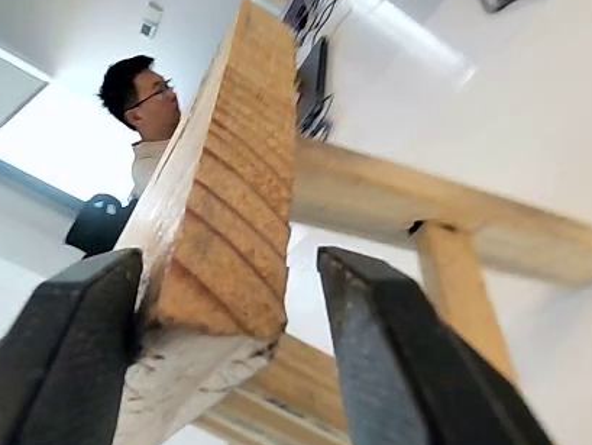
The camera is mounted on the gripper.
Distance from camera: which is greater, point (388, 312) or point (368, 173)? Point (368, 173)
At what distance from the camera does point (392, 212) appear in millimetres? Roughly 173 mm
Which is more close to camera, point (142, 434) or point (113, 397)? Point (113, 397)
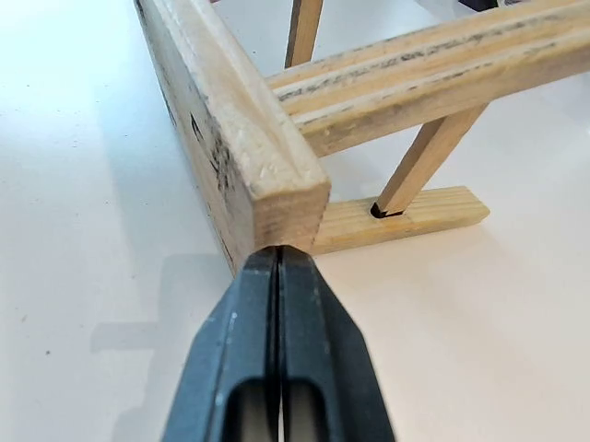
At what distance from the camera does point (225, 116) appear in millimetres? Roughly 89 mm
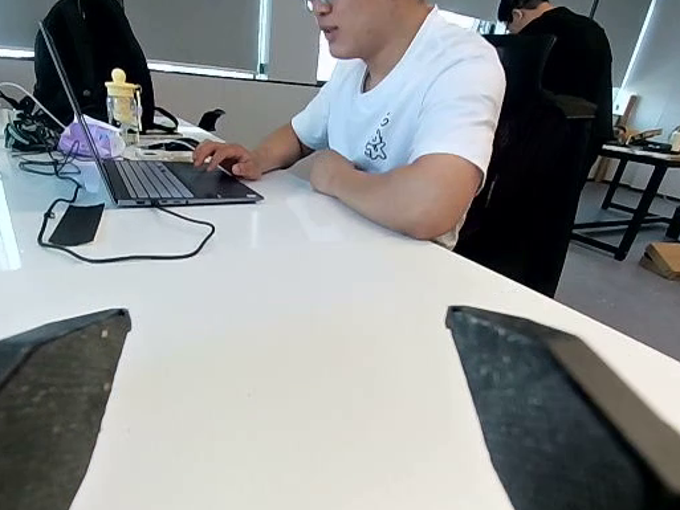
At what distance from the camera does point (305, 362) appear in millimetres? Roughly 303 mm
